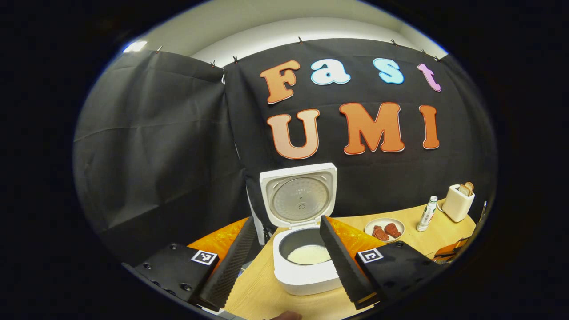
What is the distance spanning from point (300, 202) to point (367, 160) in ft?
1.656

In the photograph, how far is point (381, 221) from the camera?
543 millimetres

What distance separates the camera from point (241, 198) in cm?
98.9

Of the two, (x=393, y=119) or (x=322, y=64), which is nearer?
(x=393, y=119)

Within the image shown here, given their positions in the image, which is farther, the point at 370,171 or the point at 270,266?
the point at 370,171

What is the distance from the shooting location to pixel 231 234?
0.342 ft

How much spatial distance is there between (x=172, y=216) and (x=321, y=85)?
112.6cm

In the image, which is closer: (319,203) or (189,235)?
(319,203)

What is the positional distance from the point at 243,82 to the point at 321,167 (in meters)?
0.972

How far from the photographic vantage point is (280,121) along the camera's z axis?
859mm

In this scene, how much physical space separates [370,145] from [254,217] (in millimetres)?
1068

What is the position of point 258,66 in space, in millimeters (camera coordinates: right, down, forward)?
(-199, -817, 834)

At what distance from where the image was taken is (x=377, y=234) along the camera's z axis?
0.462 metres

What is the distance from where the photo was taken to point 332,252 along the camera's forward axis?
9.2cm

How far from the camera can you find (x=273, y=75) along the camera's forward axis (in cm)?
81.0

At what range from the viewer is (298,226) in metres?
0.484

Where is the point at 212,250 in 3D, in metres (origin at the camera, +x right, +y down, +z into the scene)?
(-0.053, 0.074, 0.075)
